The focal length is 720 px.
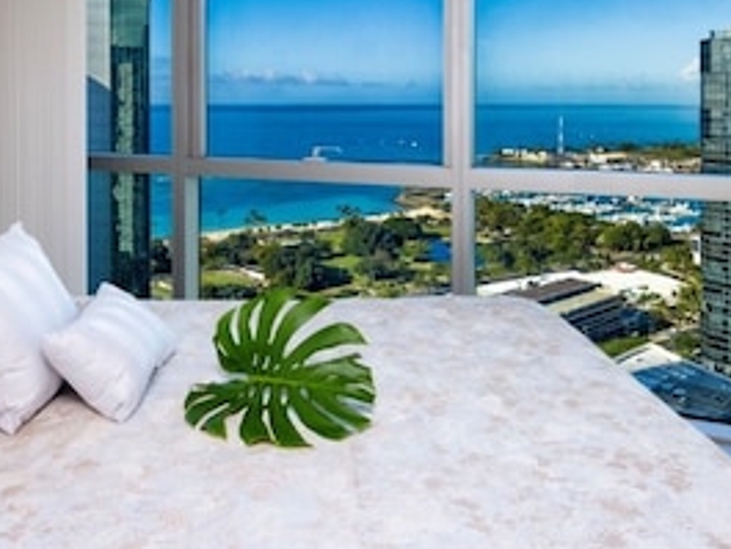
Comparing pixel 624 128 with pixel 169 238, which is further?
pixel 169 238

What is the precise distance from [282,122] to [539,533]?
2.43m

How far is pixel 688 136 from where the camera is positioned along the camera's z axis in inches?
112

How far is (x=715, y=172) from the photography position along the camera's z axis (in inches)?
112

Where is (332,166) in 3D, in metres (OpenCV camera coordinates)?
(-0.16, -0.50, 3.17)

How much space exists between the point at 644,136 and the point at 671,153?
12 centimetres

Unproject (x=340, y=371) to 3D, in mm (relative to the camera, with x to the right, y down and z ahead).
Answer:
(-66, 213, 1783)

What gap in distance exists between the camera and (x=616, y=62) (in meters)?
2.90

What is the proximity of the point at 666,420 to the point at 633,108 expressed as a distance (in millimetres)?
1635

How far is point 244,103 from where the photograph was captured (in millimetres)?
3340

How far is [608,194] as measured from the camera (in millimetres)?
2902

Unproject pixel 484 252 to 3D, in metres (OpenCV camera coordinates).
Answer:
(0.50, -0.12, 3.14)

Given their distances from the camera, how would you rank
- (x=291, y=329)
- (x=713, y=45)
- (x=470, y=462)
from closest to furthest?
1. (x=470, y=462)
2. (x=291, y=329)
3. (x=713, y=45)

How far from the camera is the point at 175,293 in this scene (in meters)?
3.58

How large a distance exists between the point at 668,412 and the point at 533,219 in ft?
4.77

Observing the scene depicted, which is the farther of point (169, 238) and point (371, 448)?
point (169, 238)

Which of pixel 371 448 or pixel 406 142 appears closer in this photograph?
pixel 371 448

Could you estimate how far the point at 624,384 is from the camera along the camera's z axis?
186 centimetres

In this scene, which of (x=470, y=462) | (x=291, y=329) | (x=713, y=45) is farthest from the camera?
(x=713, y=45)

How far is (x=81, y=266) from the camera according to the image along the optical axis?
3379 mm

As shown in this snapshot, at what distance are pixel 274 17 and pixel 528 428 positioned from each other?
2380 mm

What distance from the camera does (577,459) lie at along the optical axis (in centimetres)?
147

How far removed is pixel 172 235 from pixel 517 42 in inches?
73.6
